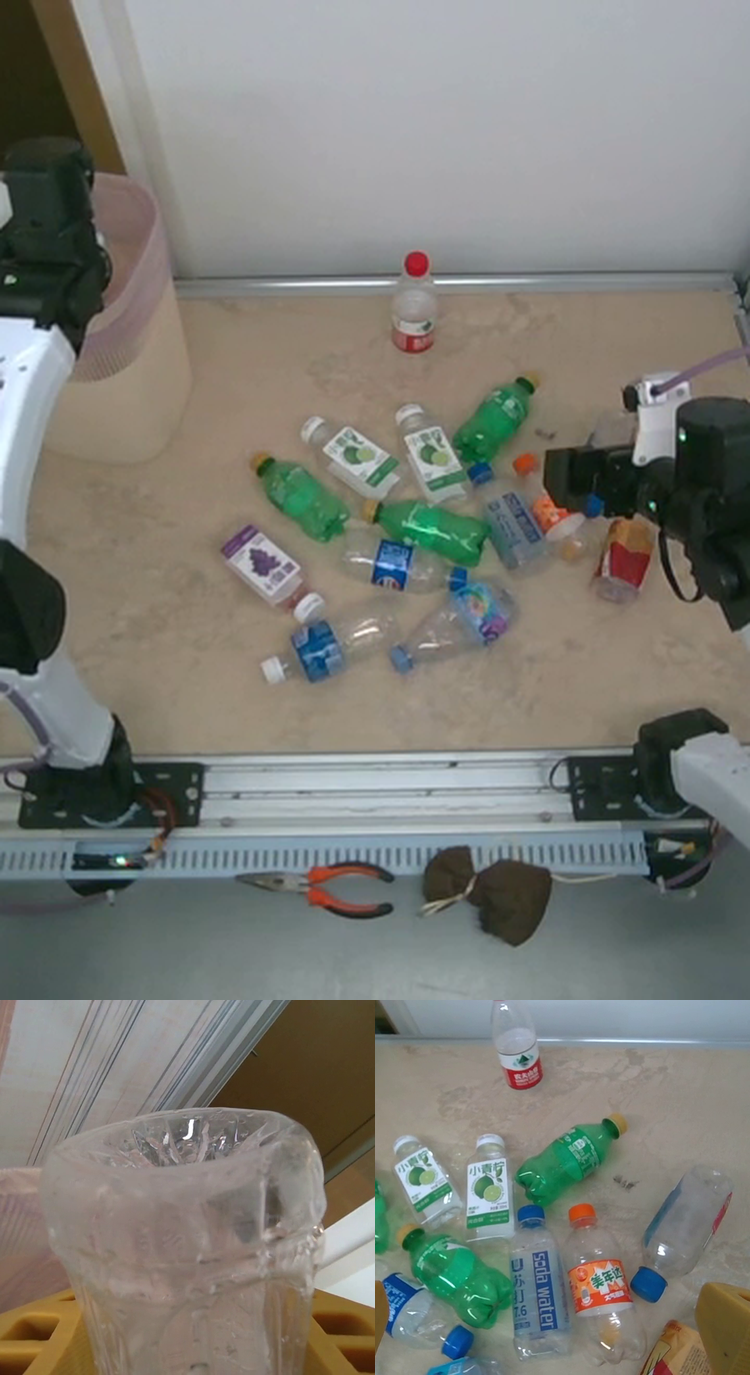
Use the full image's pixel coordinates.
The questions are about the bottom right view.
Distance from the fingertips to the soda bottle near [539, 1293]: 8.3 in.
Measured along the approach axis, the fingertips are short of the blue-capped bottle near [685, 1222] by 7.7 in.
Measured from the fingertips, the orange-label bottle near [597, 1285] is 8.2 in away.
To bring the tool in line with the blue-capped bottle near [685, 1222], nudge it right.
